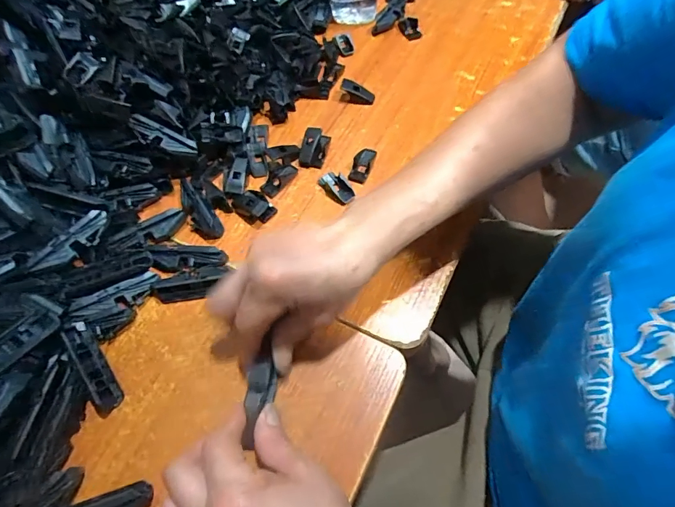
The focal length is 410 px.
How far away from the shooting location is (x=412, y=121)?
1.496ft

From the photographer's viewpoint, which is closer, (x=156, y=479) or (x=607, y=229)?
(x=607, y=229)

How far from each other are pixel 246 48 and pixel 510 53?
31.7cm

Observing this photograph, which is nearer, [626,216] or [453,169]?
[626,216]

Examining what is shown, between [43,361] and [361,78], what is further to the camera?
[361,78]

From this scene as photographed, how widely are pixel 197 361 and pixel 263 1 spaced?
0.46 m

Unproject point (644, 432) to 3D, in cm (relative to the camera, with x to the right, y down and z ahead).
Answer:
(13.4, 7.8, 18.0)

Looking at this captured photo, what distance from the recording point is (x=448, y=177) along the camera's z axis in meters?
0.30

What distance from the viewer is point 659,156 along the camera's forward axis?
21.0 cm

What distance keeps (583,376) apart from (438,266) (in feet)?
0.51

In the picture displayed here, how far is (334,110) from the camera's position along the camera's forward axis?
0.47m

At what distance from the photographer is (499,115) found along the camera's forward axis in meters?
0.31

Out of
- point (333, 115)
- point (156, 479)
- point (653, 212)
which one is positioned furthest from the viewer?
point (333, 115)

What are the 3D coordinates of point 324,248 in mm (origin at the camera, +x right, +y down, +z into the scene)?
(-9, -3, 283)

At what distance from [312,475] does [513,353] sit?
0.20 metres

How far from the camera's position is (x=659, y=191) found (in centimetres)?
20.5

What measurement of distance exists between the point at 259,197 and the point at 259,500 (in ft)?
0.85

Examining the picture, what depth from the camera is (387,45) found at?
52.4cm

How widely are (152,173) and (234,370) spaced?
0.21 meters

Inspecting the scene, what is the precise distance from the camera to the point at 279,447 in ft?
0.91

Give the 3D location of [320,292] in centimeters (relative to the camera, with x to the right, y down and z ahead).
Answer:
(-1.2, 2.6, 27.9)

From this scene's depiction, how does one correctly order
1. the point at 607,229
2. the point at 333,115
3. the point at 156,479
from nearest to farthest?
the point at 607,229
the point at 156,479
the point at 333,115

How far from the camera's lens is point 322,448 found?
29.9 cm
